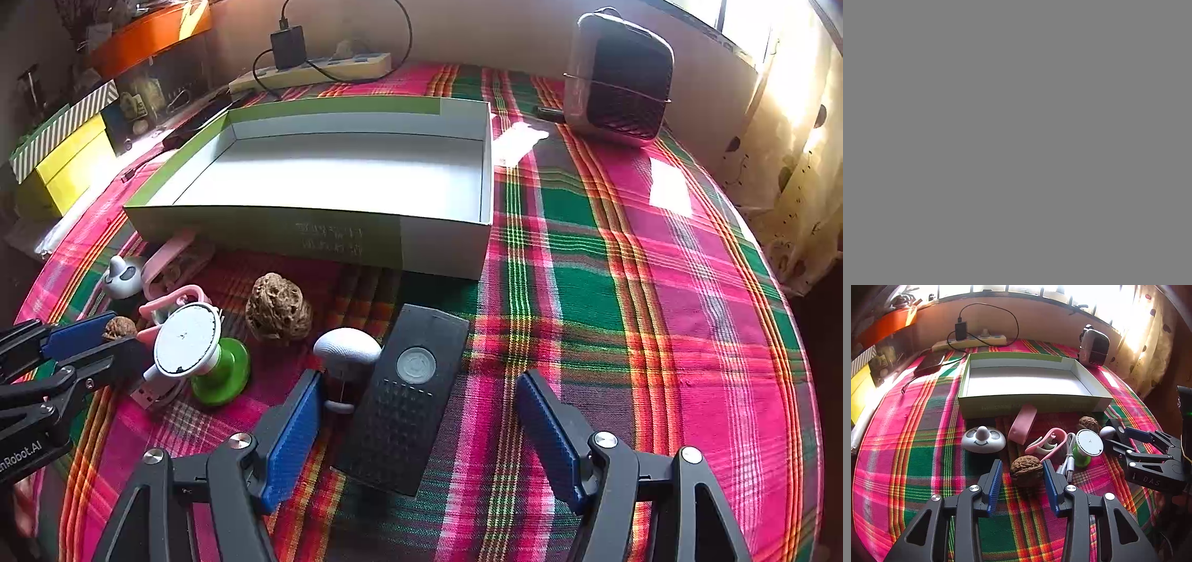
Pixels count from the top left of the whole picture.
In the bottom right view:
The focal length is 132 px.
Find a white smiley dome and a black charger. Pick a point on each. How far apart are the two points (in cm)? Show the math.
White smiley dome: at (983, 440), depth ≈ 11.9 cm
Black charger: at (961, 330), depth ≈ 31.0 cm
Offset in the image plane ≈ 37.2 cm
Depth offset = 31.0 - 11.9 = 19.1 cm
Distance = √(offset in the image plane² + depth offset²) = √(37.2² + 19.1²) = 41.8 cm
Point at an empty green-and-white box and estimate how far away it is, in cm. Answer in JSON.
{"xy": [1034, 406], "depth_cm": 15.2}
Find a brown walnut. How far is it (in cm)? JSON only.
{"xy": [1027, 470], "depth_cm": 10.7}
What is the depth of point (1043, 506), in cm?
10.7
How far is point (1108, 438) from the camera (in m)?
0.155
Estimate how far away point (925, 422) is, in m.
0.146
